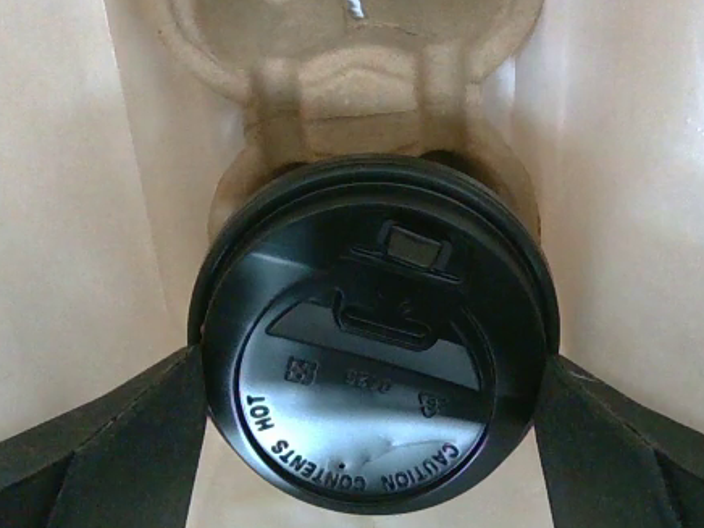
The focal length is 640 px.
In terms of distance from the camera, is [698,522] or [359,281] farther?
[359,281]

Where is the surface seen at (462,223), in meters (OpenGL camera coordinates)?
(0.023, 0.008, -0.131)

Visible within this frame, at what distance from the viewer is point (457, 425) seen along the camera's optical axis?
13.9 centimetres

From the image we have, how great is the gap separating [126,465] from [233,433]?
4.5 centimetres

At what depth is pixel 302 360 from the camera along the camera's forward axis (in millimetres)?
138

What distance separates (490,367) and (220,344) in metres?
0.058

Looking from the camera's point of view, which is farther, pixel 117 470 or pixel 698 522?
pixel 117 470

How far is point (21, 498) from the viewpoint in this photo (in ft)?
0.231

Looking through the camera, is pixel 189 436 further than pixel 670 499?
Yes

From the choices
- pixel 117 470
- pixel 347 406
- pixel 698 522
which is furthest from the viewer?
pixel 347 406

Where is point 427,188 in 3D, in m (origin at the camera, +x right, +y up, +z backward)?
(0.016, 0.016, -0.135)

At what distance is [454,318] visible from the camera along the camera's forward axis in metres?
0.134

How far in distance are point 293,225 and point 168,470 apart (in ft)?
0.173

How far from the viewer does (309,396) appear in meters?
0.139

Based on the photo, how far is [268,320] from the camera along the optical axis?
0.136m

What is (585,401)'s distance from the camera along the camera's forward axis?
10.8cm

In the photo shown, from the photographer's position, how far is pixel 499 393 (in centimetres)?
13.7

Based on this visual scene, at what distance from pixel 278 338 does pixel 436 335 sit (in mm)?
34

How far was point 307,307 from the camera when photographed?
13.5 cm

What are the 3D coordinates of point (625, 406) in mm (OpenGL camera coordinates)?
(46, -24, -103)

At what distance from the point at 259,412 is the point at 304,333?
0.069 ft

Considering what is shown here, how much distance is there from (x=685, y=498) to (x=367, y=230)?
7.7 centimetres

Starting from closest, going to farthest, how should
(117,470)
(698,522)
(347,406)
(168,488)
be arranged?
(698,522) < (117,470) < (168,488) < (347,406)
